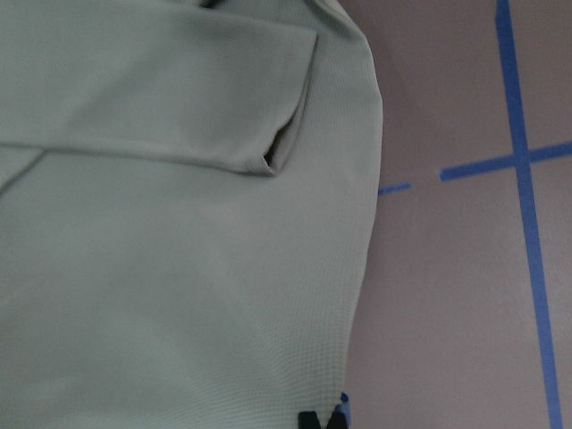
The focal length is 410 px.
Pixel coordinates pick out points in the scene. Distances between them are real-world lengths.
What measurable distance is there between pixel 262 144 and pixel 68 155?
0.164 metres

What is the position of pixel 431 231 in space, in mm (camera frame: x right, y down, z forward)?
(121, 16, 347)

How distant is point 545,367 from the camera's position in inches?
14.10

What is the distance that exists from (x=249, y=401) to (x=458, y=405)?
0.869ft

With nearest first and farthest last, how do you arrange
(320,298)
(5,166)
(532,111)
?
(320,298) → (532,111) → (5,166)

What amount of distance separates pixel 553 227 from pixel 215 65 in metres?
0.289

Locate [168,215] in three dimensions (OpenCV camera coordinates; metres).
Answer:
(-0.094, 0.002, 0.326)

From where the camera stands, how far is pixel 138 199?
1.096ft

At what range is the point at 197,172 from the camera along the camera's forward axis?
32.6 centimetres

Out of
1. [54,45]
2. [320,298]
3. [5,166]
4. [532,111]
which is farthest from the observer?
[5,166]

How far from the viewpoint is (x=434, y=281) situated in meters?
0.361

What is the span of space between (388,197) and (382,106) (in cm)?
7.5

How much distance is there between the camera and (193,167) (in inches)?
12.87

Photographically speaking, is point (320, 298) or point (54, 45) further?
point (54, 45)

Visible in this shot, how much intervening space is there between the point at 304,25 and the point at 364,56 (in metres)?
0.051

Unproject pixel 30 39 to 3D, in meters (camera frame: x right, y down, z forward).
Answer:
(-0.200, -0.136, 0.321)

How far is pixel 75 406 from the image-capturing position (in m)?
0.331

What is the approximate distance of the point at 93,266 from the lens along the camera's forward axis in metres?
0.344

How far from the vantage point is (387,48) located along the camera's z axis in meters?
0.312

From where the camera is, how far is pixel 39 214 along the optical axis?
34.7cm

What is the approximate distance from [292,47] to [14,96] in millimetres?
225

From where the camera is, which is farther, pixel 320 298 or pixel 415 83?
pixel 415 83

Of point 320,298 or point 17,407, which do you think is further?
point 17,407
